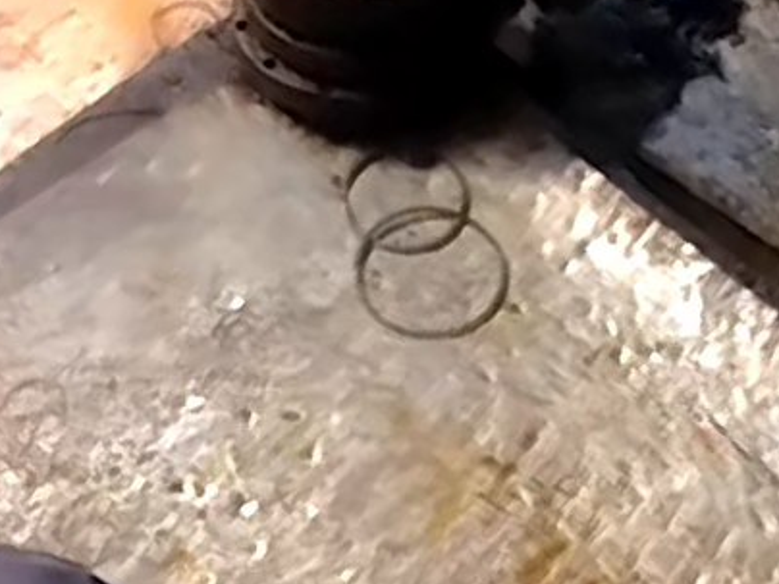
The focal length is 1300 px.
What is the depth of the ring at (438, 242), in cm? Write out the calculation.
Edges: (352, 273), (512, 273)
Real span ~ 14.2 cm
Span in the image = 512 - 352 = 160 px
Distance from the camera = focal length * real span / span in the image = 1300 * 14.2 / 160 = 115.4 cm
